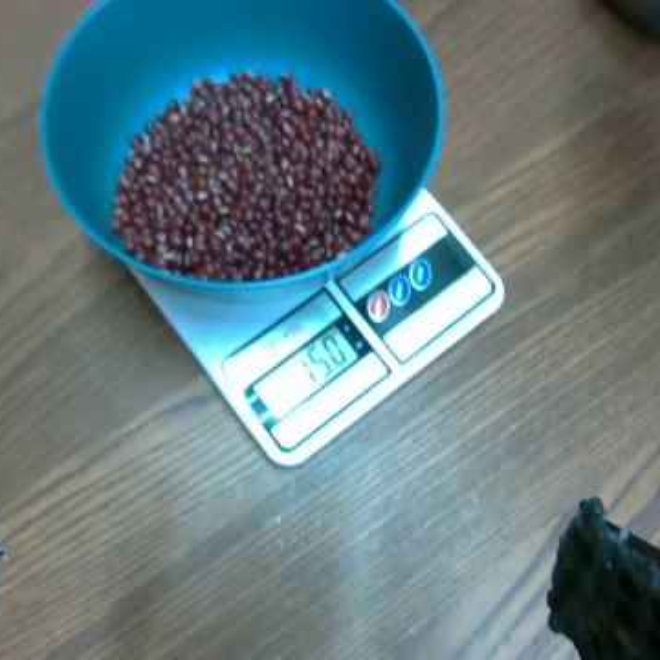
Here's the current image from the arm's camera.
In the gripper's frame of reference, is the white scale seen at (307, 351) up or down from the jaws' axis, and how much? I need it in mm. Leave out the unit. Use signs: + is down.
69
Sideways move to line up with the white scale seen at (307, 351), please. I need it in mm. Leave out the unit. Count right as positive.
13
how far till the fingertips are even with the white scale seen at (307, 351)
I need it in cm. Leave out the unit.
19.6
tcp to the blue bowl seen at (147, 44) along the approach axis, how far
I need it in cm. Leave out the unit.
24.9
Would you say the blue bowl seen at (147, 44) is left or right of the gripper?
left
